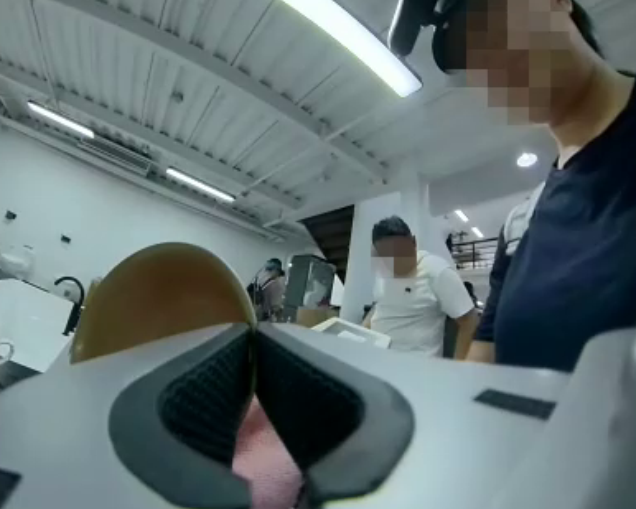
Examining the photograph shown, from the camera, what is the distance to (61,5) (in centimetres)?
59.7

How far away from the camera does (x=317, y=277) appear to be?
3.942 m

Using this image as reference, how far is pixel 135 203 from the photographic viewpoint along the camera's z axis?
11.404ft

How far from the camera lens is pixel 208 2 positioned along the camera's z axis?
3.476ft

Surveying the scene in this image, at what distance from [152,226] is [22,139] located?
296.8cm

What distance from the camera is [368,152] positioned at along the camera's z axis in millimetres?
2737

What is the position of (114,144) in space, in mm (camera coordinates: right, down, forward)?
(-3064, -1626, 2677)

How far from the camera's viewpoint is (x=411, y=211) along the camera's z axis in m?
2.528

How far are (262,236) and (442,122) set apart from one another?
3869 millimetres

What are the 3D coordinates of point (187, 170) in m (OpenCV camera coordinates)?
(-2.054, -1.314, 3.399)

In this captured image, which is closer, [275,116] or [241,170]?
[275,116]

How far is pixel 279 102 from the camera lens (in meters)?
1.957

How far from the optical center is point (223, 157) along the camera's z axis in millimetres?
3168

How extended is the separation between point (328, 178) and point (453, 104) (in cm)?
186.1

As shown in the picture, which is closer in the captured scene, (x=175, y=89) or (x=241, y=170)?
(x=175, y=89)

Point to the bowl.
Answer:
[159, 292]

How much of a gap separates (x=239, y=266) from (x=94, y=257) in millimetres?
2708
